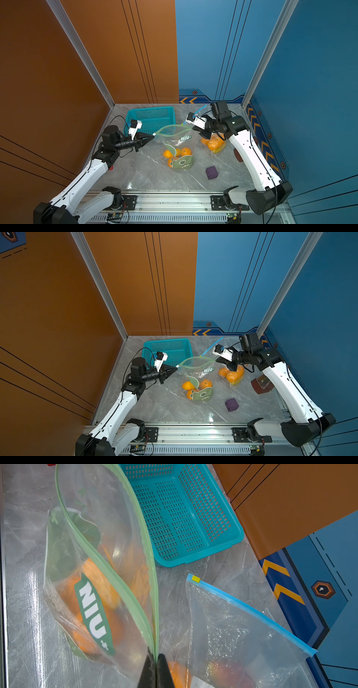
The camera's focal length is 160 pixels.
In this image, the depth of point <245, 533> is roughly sixty-three centimetres.
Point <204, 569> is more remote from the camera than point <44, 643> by twenty centimetres.
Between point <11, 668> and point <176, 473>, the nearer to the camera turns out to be point <11, 668>.
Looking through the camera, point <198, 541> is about fifty-one centimetres away.
